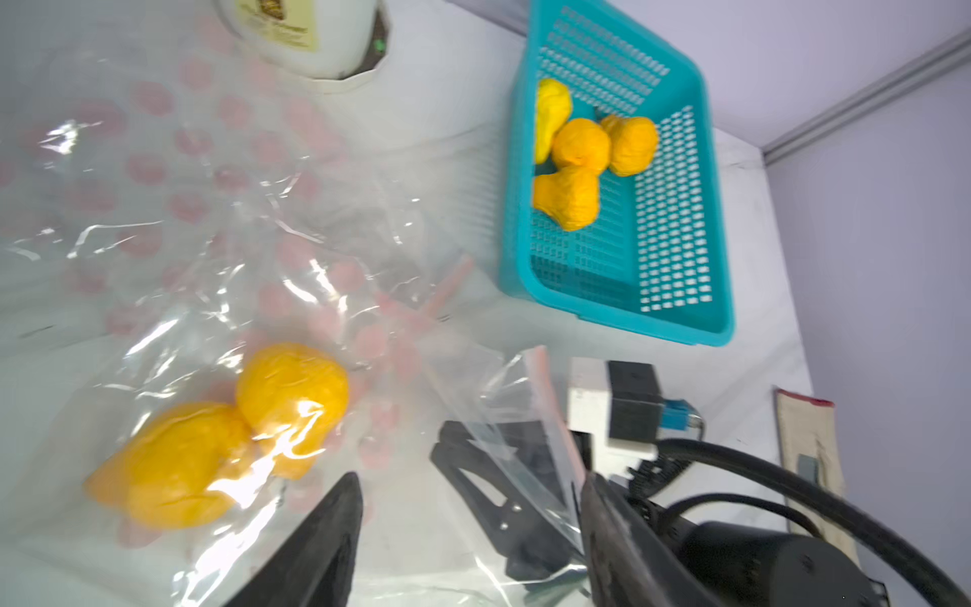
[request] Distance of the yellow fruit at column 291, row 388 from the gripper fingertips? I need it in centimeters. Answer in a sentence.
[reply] From the end effector fingertips to the yellow fruit at column 291, row 388 it is 18.5 cm.
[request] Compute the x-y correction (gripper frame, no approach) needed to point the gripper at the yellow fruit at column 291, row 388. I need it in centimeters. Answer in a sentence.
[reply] The gripper should go 12.6 cm to the left and 6.6 cm down.
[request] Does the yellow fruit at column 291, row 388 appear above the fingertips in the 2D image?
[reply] Yes.
